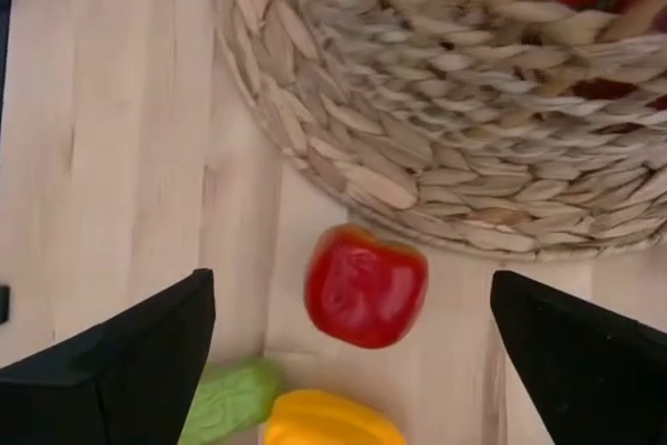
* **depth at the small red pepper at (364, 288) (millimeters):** 201
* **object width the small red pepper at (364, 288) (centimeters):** 5.9
